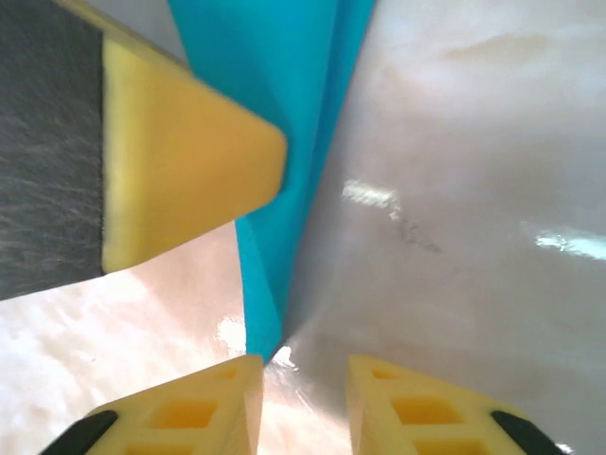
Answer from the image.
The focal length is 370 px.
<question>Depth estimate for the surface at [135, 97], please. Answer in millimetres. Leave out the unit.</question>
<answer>49</answer>
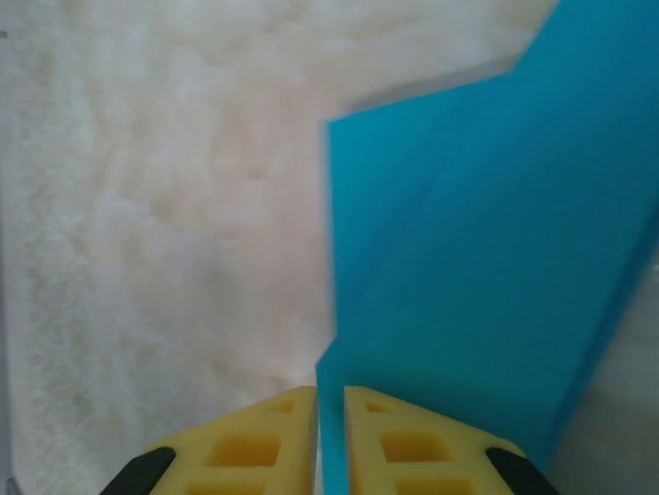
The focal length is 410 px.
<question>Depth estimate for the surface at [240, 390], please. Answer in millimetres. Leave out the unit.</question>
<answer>147</answer>
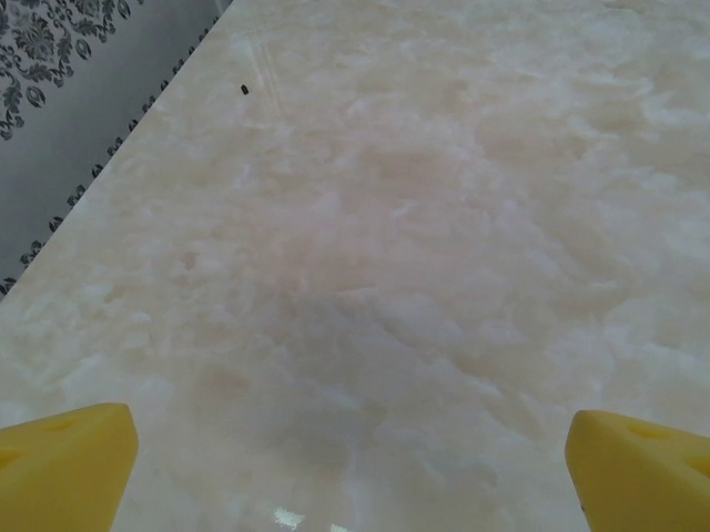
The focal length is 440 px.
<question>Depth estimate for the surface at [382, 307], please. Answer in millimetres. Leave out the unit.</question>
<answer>240</answer>
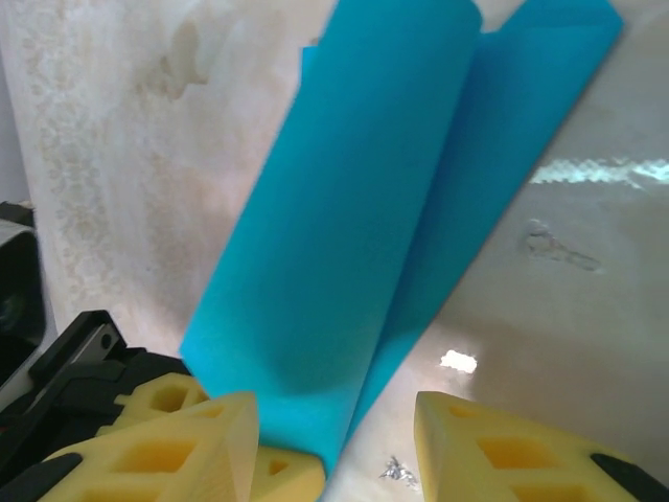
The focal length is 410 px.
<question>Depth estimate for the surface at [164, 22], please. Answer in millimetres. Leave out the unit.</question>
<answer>176</answer>
